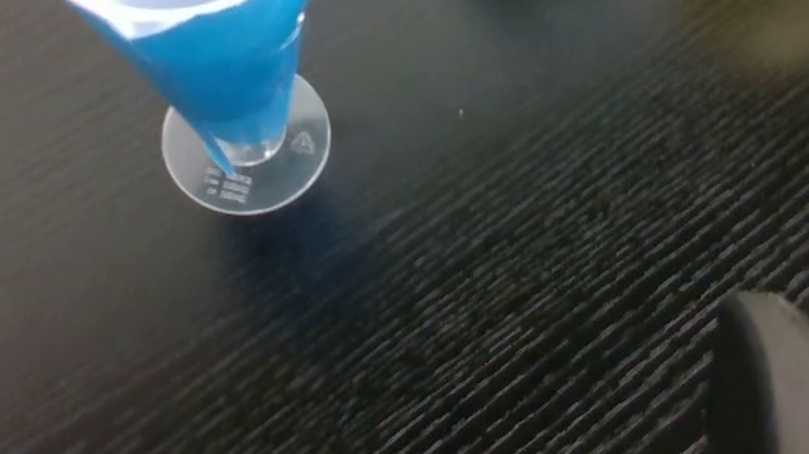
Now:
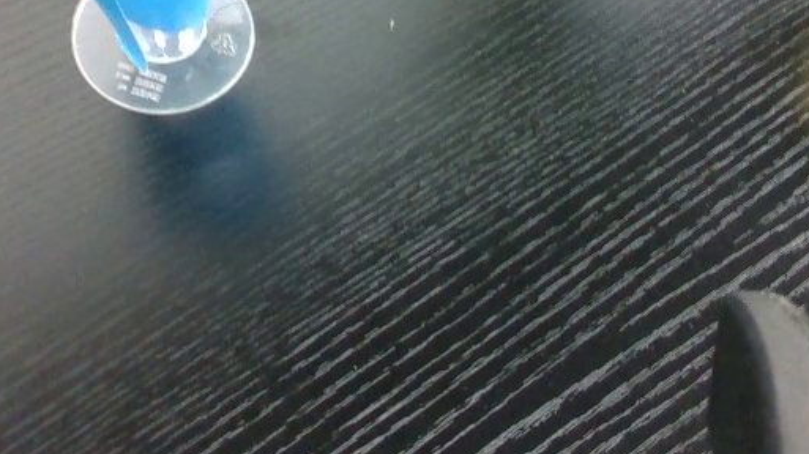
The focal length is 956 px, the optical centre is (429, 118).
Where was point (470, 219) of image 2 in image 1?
[548, 306]
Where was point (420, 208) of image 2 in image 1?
[498, 297]
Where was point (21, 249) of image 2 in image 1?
[126, 355]
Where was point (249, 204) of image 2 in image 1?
[335, 300]
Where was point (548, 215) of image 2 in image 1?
[623, 298]
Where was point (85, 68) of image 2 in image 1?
[177, 174]
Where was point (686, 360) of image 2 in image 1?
hidden
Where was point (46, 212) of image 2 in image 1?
[148, 317]
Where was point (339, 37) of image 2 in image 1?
[411, 128]
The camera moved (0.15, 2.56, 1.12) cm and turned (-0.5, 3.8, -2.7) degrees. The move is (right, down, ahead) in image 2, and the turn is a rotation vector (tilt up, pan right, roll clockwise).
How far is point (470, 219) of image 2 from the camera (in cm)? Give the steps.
In image 1: (548, 306)
Lens distortion: small
Corrected for the turn = (548, 306) rotated by (0.5, -3.8, 2.7) degrees = (475, 300)
Parallax in y = 300 - 219 = 81 px
Pixels from centre = 300 - 118 = 182 px
Depth = (focal length · move down - pixels from centre · move ahead) / parallax = (956 · 2.56 - 182 · 1.12) / 81 = (2447.36 - 203.84) / 81 = 2243.52 / 81 = 27.7 cm
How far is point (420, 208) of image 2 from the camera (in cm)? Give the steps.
In image 1: (498, 297)
Lens distortion: small
Corrected for the turn = (498, 297) rotated by (0.5, -3.8, 2.7) degrees = (426, 290)
Parallax in y = 290 - 208 = 82 px
Pixels from centre = 290 - 118 = 172 px
Depth = (focal length · move down - pixels from centre · move ahead) / parallax = (956 · 2.56 - 172 · 1.12) / 82 = (2447.36 - 192.64) / 82 = 2254.72 / 82 = 27.5 cm
